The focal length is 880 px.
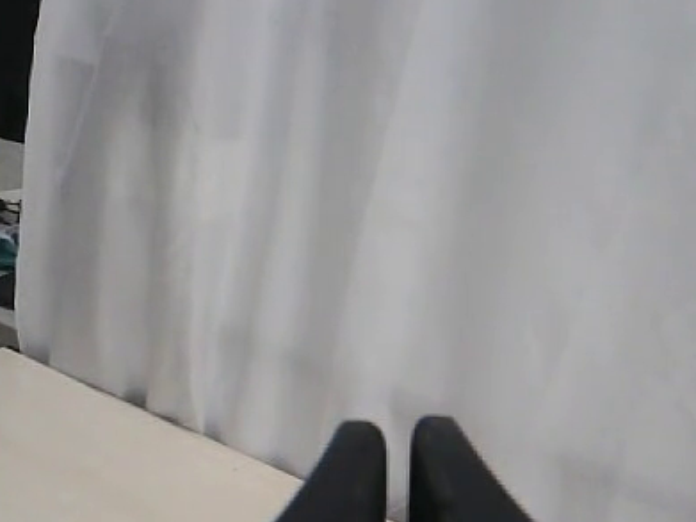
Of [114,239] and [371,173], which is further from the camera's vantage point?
[114,239]

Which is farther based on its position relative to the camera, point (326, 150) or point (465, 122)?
point (326, 150)

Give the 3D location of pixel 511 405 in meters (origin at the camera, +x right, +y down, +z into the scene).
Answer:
(0.133, 0.117, 0.708)

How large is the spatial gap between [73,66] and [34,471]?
0.39m

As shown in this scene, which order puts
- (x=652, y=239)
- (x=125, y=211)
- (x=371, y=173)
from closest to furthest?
1. (x=652, y=239)
2. (x=371, y=173)
3. (x=125, y=211)

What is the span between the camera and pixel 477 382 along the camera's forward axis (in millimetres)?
719

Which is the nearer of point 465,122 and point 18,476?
point 465,122

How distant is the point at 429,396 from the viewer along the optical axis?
0.75 metres

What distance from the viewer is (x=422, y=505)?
0.10m

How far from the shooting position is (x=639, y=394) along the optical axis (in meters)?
0.65

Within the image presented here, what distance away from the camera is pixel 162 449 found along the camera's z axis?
86.3cm

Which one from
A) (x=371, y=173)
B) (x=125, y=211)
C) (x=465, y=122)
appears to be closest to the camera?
(x=465, y=122)

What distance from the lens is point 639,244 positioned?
2.050ft

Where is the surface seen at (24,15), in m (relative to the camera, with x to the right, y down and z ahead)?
(-0.414, -0.314, 1.149)

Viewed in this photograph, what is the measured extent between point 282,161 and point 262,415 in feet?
0.83

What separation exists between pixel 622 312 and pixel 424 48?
25.0cm

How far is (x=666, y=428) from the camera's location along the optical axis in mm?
646

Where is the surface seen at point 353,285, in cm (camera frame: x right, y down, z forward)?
(0.5, 2.2, 76.4)

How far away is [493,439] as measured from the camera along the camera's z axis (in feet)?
2.37

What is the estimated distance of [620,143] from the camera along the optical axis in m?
0.62

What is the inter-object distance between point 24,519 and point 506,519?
28.33 inches

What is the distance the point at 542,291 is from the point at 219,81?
345 mm

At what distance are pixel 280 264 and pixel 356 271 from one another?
0.08 metres
